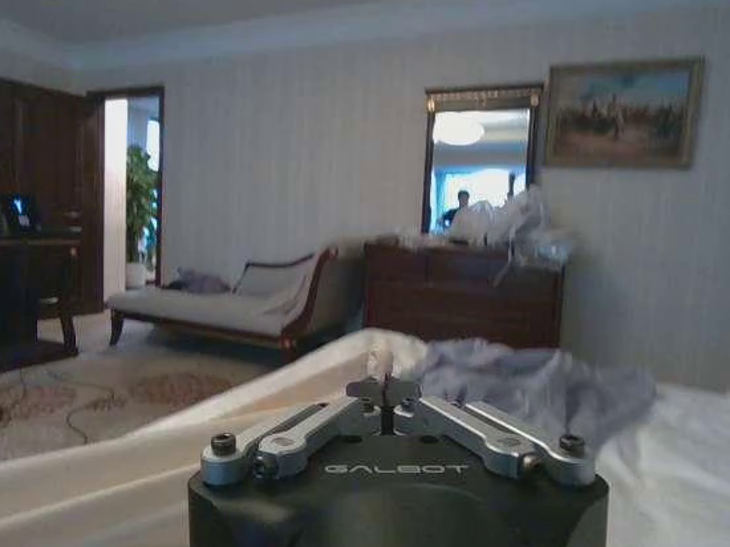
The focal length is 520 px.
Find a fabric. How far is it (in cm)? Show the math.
Position in the image: (543, 387)
Endpoints: (420, 362), (639, 414)
Size in the image = sqrt((639 - 420)^2 + (414 - 362)^2) = 225 px
Physical size ≈ 46.9 cm
Distance from the camera = focal length * physical size / size in the image = 520 * 46.9 / 225 = 108.4 cm
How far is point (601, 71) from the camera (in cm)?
304.4
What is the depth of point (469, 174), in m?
3.362
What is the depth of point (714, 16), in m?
2.806
